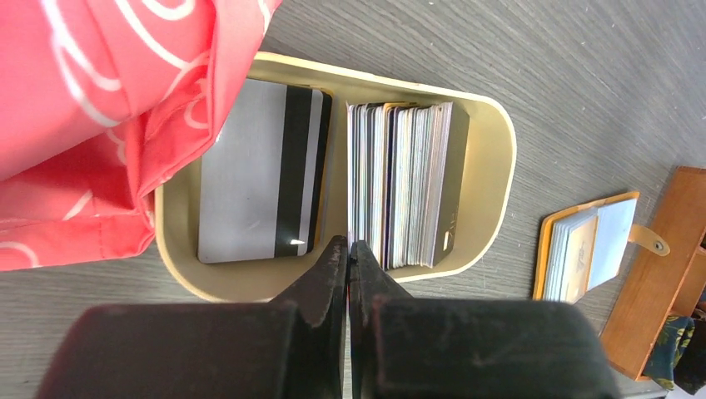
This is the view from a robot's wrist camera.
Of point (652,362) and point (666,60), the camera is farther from point (652,362).
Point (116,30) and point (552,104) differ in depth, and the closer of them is point (116,30).
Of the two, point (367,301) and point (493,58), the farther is point (493,58).
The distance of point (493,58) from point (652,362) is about 41.9 centimeters.
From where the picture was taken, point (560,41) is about 27.1 centimeters away.
